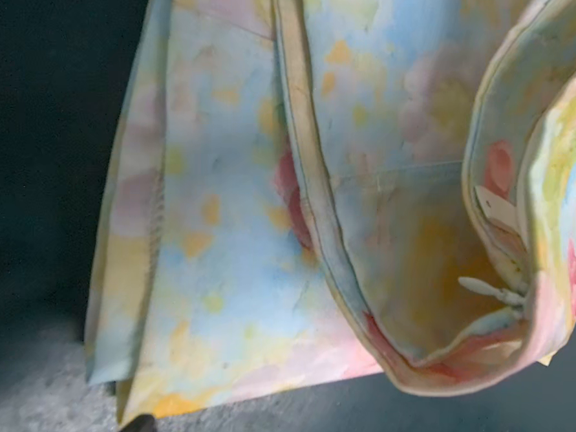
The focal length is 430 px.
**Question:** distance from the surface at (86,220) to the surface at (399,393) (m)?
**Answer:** 0.145 m

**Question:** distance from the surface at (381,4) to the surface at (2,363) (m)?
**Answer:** 0.143 m

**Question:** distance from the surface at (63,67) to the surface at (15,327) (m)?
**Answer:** 0.063 m

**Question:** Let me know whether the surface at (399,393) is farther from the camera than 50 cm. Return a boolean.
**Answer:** false

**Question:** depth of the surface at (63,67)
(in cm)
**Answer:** 12.2 cm

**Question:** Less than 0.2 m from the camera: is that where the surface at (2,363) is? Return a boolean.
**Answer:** true

